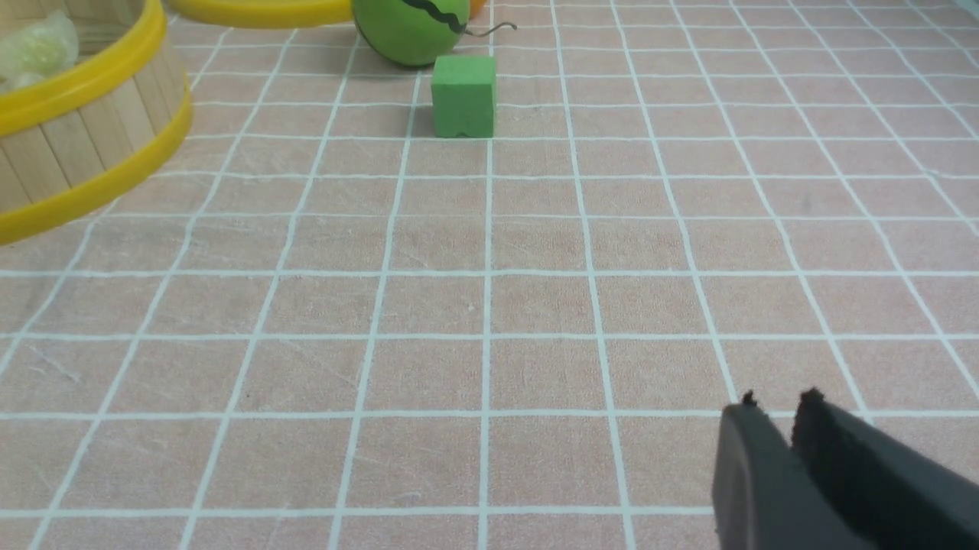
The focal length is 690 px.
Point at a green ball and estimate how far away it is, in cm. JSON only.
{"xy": [413, 29], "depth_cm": 43.0}
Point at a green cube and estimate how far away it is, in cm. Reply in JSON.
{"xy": [463, 73], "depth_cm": 39.0}
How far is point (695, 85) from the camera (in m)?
0.451
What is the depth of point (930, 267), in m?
0.324
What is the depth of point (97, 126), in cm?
33.7
